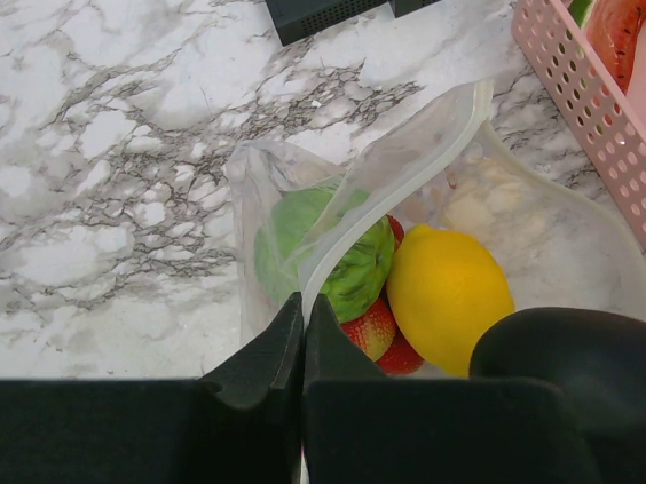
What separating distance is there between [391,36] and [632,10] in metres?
0.183

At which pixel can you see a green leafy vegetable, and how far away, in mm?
[355,269], 204 mm

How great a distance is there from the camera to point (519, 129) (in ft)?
1.163

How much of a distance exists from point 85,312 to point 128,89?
0.211m

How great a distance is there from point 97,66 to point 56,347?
268mm

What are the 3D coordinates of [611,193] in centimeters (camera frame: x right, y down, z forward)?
(21.4, -3.6, 32.7)

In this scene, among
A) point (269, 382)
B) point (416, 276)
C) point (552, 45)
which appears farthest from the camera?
point (552, 45)

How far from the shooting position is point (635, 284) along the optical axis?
0.319m

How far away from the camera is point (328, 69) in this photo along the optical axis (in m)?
0.394

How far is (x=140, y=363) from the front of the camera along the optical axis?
1.233 feet

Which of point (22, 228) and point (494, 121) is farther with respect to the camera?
point (22, 228)

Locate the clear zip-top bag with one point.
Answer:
[533,229]

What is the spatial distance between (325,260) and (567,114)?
29.7 cm

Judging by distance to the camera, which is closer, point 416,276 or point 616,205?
point 416,276

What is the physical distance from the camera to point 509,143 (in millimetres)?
354

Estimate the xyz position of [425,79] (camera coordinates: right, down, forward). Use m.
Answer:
(0.086, -0.137, 0.376)

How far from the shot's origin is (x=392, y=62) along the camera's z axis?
384 millimetres

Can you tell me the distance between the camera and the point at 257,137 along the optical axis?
0.394 metres

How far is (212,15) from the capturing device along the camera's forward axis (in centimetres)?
42.6

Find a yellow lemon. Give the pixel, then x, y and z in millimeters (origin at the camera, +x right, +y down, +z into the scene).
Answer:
(446,292), at (63, 26, 228)
